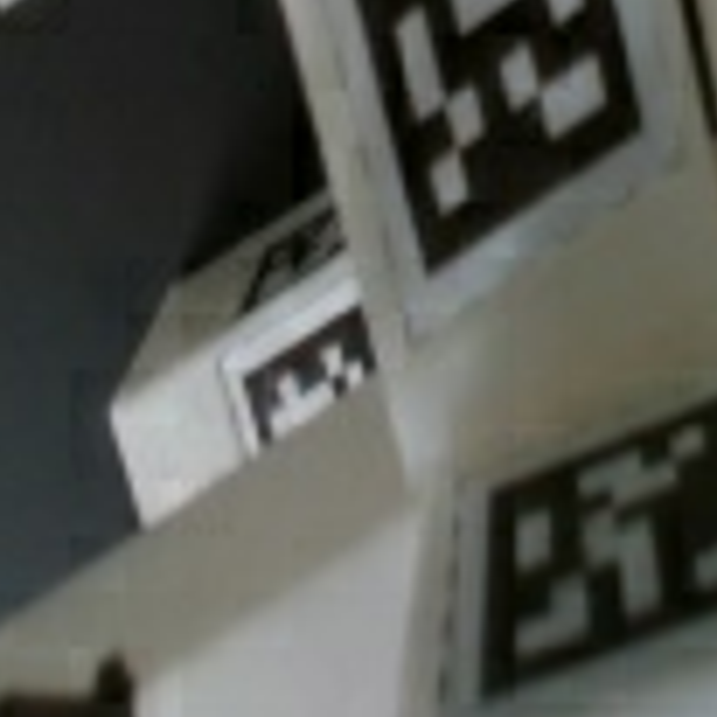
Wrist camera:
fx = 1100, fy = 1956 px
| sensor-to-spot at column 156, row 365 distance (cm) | 18.1 |
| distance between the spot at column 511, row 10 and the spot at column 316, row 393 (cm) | 8.9 |
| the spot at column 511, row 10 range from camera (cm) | 8.8 |
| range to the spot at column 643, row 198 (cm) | 8.9 |
